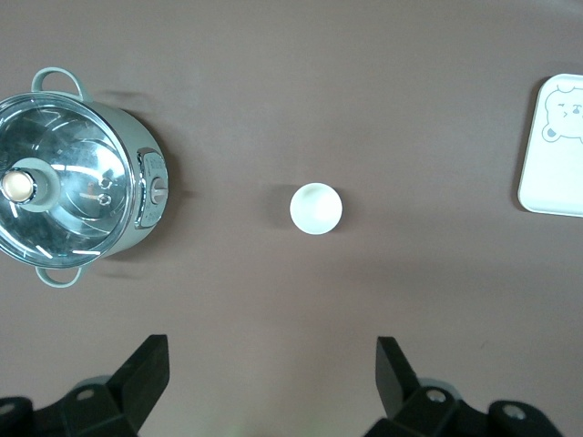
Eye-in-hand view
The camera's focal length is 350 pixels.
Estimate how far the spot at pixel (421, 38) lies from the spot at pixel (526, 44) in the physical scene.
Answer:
approx. 6.6 inches
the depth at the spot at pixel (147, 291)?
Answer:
approx. 25.4 inches
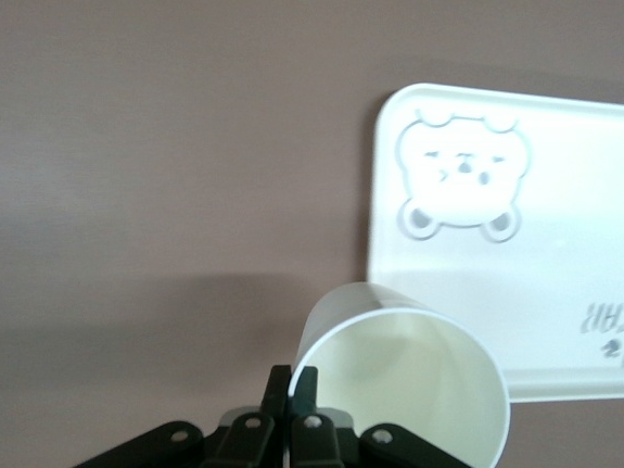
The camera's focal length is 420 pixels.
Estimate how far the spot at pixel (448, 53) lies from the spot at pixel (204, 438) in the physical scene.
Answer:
approx. 11.1 inches
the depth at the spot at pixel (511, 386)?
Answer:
approx. 12.2 inches
